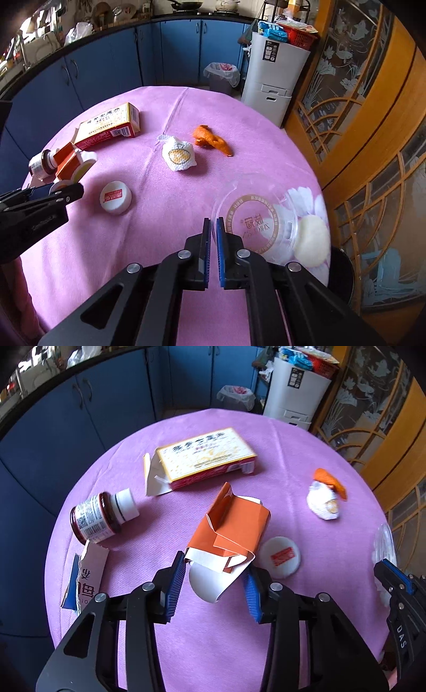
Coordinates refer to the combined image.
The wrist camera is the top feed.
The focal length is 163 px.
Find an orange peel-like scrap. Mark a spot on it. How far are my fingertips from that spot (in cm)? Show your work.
Where the fingertips would meet: at (214, 225), depth ≈ 12.9 cm
Orange peel-like scrap: at (213, 140), depth ≈ 19.9 cm
Forward = object depth - fingertip depth = 19.9 - 12.9 = 7.0 cm
Right of the fingertips ≈ -0.1 cm
Down from the fingertips ≈ -8.7 cm
Total distance = sqrt(forward^2 + right^2 + down^2) = sqrt(7.0^2 + (-0.1)^2 + (-8.7)^2) = 11.2 cm
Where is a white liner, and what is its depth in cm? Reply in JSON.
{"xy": [222, 76], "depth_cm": 115.6}
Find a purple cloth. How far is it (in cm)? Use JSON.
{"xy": [149, 240], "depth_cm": 14.7}
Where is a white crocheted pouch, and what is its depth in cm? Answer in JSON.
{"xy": [180, 156], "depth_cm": 17.2}
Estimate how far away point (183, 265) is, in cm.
7.1
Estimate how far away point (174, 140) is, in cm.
17.9
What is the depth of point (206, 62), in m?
1.242
